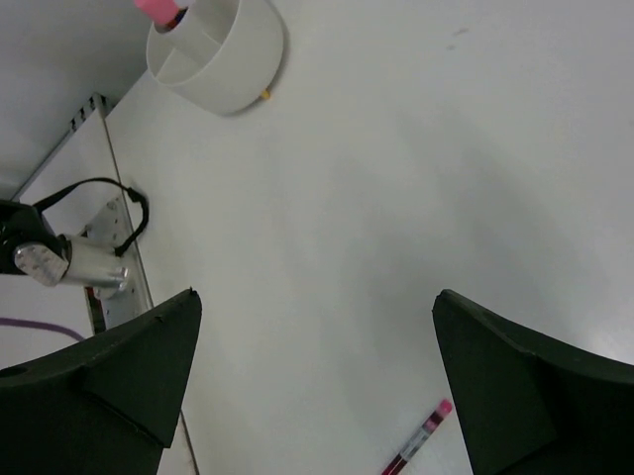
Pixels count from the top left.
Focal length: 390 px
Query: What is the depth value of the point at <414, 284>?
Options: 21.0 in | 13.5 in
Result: 13.5 in
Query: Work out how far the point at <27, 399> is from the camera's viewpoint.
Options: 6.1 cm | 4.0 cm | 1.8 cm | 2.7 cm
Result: 6.1 cm
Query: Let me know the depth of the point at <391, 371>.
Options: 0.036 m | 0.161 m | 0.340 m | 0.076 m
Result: 0.340 m
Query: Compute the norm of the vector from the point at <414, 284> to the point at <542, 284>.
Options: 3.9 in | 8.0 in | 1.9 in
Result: 3.9 in
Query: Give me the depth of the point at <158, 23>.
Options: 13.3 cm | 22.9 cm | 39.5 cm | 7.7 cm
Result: 39.5 cm
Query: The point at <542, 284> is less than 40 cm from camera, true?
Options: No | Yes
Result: Yes
